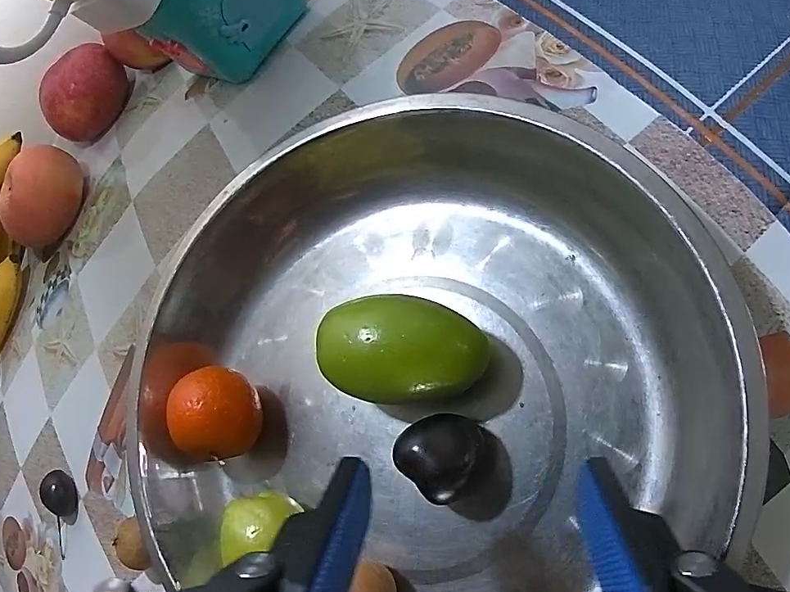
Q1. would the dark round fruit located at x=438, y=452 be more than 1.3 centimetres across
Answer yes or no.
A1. Yes.

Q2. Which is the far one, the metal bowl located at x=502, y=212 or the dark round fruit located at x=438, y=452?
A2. metal bowl

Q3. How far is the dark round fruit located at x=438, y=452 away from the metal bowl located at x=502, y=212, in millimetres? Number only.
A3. 91

